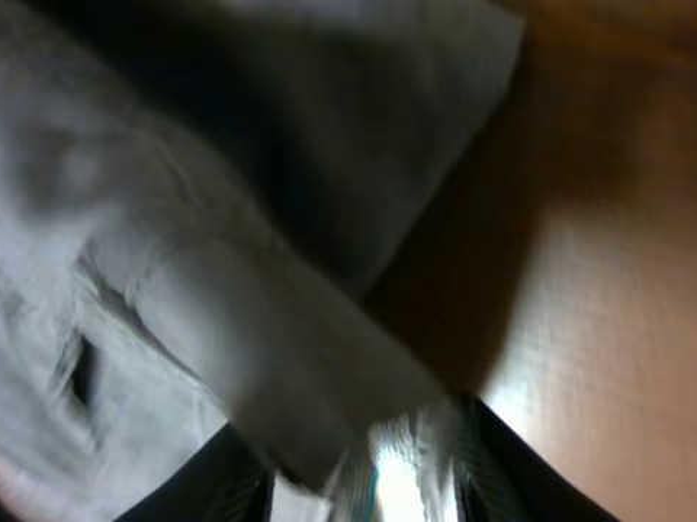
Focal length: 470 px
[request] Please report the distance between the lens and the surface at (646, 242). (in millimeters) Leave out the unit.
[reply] 115
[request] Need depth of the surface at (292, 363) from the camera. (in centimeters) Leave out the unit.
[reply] 12.9
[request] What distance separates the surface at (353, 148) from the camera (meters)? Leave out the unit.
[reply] 0.140
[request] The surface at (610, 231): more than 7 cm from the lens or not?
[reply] Yes
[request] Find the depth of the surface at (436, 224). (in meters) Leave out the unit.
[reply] 0.138
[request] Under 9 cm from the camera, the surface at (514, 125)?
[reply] No
